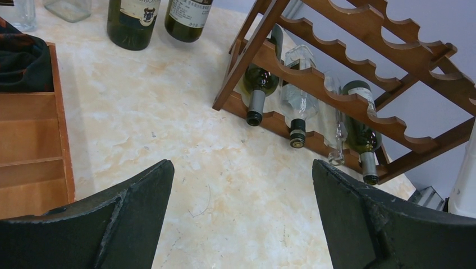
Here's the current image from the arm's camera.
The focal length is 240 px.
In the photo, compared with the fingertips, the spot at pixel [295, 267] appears lower.
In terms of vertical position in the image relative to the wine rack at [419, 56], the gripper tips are further down.
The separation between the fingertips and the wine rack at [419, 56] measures 13.4 inches.
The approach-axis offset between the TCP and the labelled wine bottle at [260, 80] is 12.0 inches.
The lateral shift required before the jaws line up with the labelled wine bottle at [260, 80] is 1.4 inches to the right.
